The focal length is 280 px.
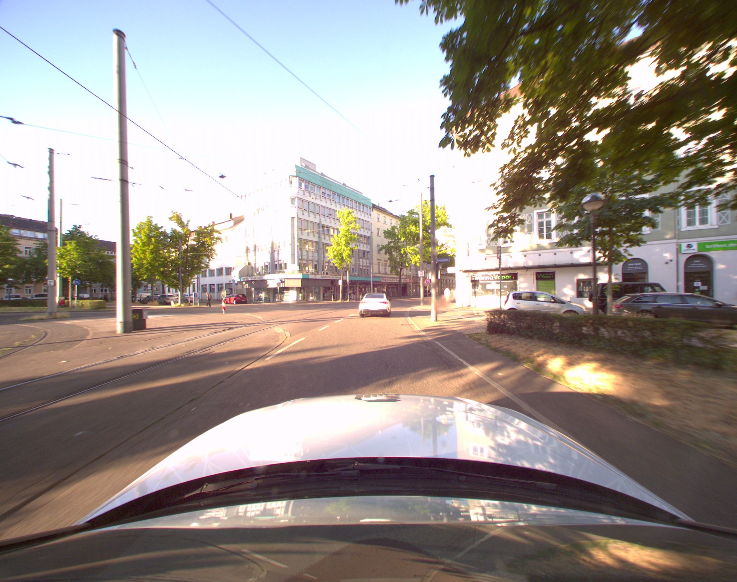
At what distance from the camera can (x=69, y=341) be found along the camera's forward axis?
9.16 m

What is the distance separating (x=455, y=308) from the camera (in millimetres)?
23804

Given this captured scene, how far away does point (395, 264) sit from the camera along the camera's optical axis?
185 feet

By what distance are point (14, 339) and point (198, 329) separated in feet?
19.6

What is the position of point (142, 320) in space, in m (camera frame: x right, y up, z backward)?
(-9.48, -1.27, -11.32)

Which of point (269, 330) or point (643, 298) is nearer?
point (269, 330)

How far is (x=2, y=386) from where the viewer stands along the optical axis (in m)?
4.66

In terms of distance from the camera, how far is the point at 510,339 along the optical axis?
7.95 meters

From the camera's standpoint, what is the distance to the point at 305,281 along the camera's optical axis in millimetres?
38082

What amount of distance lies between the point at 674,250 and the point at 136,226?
4849cm

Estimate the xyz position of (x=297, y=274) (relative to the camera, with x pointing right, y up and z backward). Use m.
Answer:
(-10.34, 2.05, -37.29)

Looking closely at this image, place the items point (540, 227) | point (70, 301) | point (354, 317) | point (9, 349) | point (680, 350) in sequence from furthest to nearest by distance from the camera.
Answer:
point (70, 301), point (540, 227), point (354, 317), point (9, 349), point (680, 350)

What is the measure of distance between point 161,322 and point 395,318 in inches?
487

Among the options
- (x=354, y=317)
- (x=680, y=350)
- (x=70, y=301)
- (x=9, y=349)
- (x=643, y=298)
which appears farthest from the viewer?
(x=70, y=301)

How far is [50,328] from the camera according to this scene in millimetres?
13685

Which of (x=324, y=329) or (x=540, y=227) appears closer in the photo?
(x=324, y=329)

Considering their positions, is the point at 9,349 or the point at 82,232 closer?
the point at 9,349

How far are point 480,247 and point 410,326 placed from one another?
15259 millimetres

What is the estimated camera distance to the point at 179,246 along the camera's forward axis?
33699 millimetres

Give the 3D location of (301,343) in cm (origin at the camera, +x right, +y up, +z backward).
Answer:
(-216, -160, -825)

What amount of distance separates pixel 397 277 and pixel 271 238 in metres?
30.5

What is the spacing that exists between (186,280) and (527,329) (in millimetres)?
38011

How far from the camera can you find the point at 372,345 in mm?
7897
